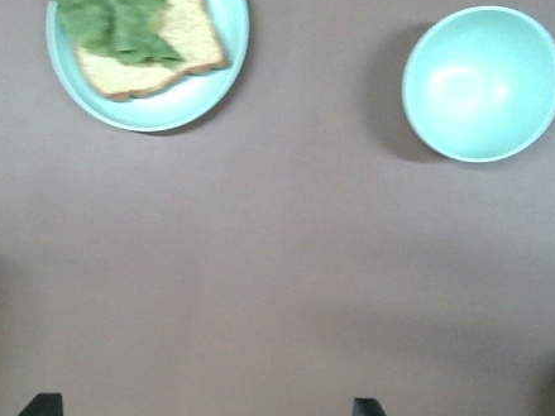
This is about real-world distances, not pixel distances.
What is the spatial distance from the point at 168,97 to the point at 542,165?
382 mm

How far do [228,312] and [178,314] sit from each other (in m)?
0.06

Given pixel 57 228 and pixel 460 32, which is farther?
pixel 57 228

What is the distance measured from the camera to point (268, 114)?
1.677ft

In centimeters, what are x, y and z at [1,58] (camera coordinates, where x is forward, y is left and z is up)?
(51.1, 29.5, 16.0)

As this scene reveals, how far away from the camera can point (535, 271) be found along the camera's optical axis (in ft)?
1.70

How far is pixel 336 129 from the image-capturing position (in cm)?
51.1

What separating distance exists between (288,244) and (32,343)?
315mm

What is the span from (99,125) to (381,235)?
319 millimetres

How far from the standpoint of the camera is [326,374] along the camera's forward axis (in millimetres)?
527

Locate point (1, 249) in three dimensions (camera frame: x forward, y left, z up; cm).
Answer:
(52.5, 31.0, -4.6)

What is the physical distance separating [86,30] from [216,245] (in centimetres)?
25.0

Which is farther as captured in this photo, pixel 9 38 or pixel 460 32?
pixel 9 38

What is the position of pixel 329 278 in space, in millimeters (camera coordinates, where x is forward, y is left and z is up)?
(521, -54, -75)

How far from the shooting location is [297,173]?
1.688 feet

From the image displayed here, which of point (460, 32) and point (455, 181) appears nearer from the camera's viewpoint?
point (460, 32)

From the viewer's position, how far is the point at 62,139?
51.6 centimetres

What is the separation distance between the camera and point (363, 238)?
1.698 feet

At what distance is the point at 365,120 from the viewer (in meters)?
0.51

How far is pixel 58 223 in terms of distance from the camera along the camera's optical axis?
1.711ft

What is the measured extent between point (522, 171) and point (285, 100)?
248 mm
